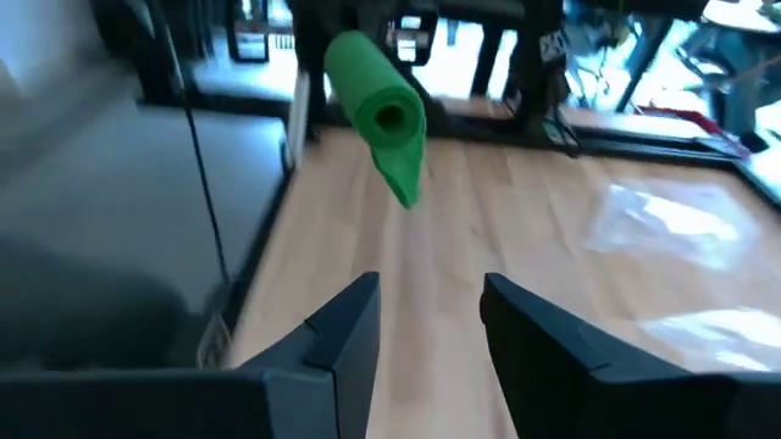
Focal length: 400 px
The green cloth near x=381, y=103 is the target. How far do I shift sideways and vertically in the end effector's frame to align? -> left 0.8 inches, then up 1.6 inches
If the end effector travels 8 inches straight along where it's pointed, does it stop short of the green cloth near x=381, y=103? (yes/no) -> no
